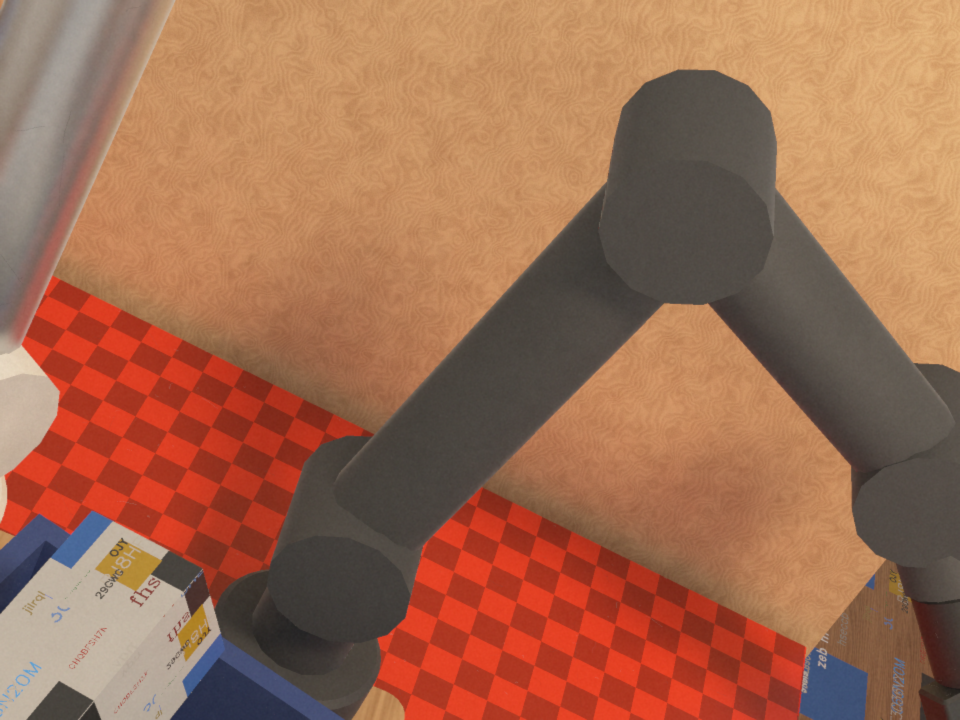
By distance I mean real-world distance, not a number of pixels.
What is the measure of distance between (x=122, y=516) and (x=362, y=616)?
211 mm

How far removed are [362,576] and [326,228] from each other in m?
0.314

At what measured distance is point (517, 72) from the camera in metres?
1.164

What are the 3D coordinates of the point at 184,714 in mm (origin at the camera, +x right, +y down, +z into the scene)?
(-163, 195, 1055)

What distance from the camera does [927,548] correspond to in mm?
1045

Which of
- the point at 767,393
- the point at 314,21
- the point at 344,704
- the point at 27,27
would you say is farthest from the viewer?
the point at 767,393

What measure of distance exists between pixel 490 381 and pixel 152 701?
8.84 inches

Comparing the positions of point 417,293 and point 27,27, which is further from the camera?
point 417,293

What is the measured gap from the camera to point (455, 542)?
128.0 centimetres

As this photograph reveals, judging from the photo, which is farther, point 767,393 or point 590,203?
point 767,393

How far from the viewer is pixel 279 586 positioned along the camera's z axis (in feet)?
3.394

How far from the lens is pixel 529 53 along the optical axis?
1.156 m

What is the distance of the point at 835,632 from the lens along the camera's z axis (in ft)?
9.500

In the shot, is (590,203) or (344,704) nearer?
(590,203)

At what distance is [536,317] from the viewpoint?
92.8 centimetres

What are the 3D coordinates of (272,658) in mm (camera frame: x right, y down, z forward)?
(-118, 170, 1091)

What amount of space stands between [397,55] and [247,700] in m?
0.404

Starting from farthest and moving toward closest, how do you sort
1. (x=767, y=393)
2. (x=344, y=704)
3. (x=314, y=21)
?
(x=767, y=393) > (x=314, y=21) > (x=344, y=704)

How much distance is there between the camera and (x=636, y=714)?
48.52 inches

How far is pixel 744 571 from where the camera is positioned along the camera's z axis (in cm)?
134.5

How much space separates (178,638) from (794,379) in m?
0.331

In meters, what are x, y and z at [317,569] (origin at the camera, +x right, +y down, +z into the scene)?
(-0.087, 0.112, 1.023)

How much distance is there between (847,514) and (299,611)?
1.416ft
